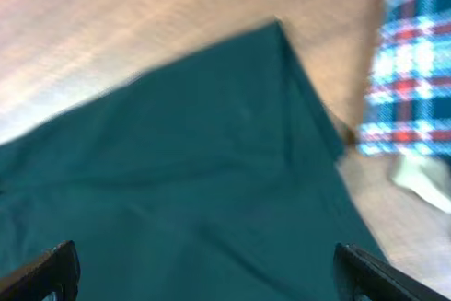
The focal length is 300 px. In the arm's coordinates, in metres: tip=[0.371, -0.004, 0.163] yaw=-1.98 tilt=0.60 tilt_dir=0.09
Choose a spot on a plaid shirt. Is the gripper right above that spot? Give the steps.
Plaid shirt: at (439, 98)
Going straight down, the gripper lands at: (276, 205)
Gap right in the picture ≈ 0.112 m
Gap up in the picture ≈ 0.076 m
Picture right, in the arm's axes = (cos(yaw), sin(yaw)) = (cos(-1.98), sin(-1.98)) = (-0.398, -0.917)
Picture up, in the arm's axes = (-sin(yaw), cos(yaw)) = (0.917, -0.398)
Move = gap right × picture right + gap up × picture up = 0.112 × (-0.398, -0.917) + 0.076 × (0.917, -0.398) = (0.025, -0.133) m
Goal = tip + move = (0.371, -0.004) + (0.025, -0.133) = (0.396, -0.137) m
Distance to move = √(0.025² + (-0.133)²) = 0.135 m
Lined up (within 0.02 m)? 0.135 ≥ 0.02, so no
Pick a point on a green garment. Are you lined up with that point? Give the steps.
Green garment: at (177, 175)
Going straight down, the gripper lands at: (276, 205)
Gap right in the picture ≈ -0.094 m
Gap up in the picture ≈ 0.025 m
Picture right, in the arm's axes = (cos(yaw), sin(yaw)) = (cos(-1.98), sin(-1.98)) = (-0.398, -0.917)
Picture up, in the arm's axes = (-sin(yaw), cos(yaw)) = (0.917, -0.398)
Move = gap right × picture right + gap up × picture up = -0.094 × (-0.398, -0.917) + 0.025 × (0.917, -0.398) = (0.060, 0.076) m
Goal = tip + move = (0.371, -0.004) + (0.060, 0.076) = (0.431, 0.072) m
Distance to move = √(0.060² + 0.076²) = 0.097 m
Lined up (within 0.02 m)? 0.097 ≥ 0.02, so no
